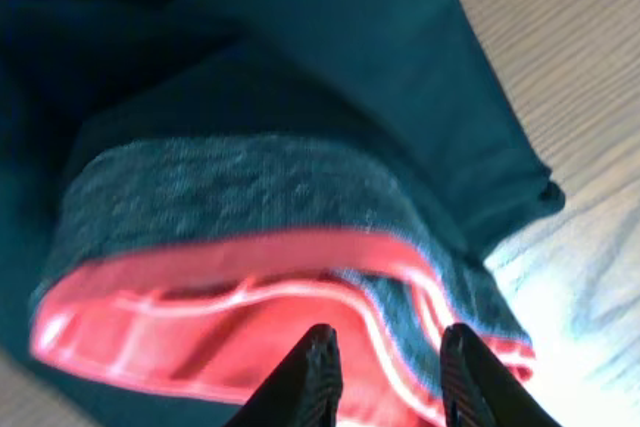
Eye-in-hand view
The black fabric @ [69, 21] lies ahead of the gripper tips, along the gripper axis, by 12.0 centimeters.
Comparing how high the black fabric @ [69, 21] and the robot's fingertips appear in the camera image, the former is higher.
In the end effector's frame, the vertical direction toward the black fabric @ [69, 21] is up.
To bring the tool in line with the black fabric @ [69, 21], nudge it left.
